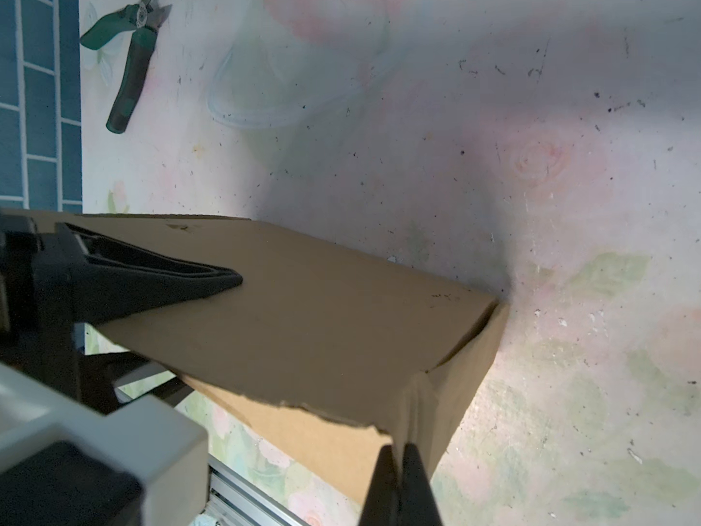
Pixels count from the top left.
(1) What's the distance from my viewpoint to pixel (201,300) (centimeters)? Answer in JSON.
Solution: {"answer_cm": 18.0}
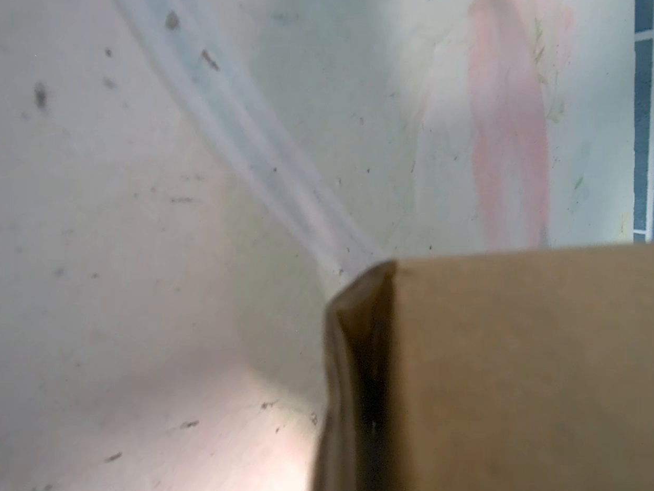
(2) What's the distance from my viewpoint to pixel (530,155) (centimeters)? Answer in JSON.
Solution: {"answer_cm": 19.2}
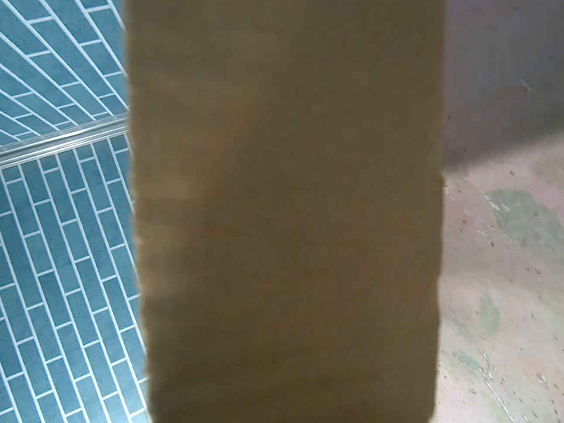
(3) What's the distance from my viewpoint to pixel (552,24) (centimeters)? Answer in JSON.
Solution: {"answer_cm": 12.1}
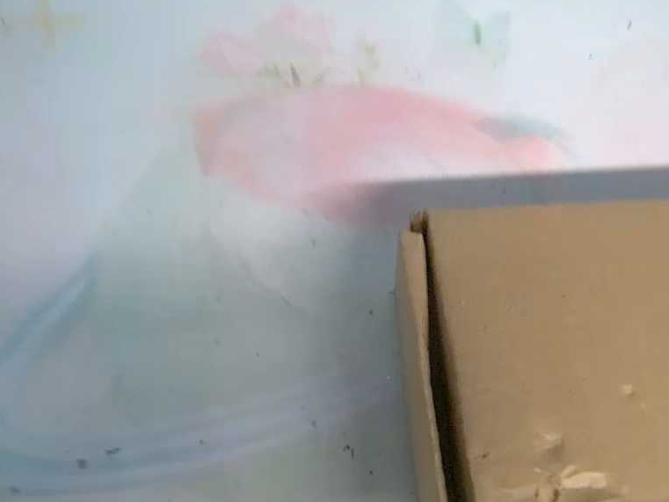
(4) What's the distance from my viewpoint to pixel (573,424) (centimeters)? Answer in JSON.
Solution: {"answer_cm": 17.0}
